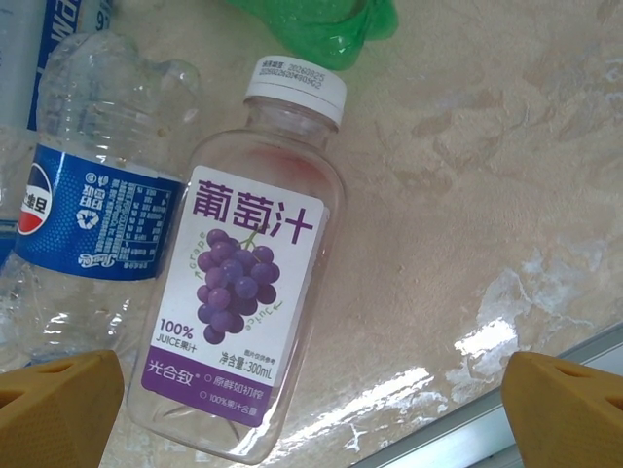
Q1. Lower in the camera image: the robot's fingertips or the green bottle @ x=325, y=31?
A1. The robot's fingertips are lower in the camera image.

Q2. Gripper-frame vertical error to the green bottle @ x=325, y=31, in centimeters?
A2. The TCP, moving up or down in the end effector's frame to center on the green bottle @ x=325, y=31, needs to go 7 cm up.

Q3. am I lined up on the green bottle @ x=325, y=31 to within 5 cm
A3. no

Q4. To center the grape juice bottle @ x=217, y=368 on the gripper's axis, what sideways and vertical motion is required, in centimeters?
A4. It's 4 cm to the left and 4 cm down.

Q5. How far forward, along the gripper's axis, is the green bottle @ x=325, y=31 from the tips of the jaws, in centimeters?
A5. 8 cm or so.

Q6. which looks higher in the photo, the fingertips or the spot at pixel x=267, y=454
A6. The fingertips are higher in the photo.

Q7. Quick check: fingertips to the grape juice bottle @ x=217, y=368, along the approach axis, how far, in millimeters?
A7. Approx. 41 mm.

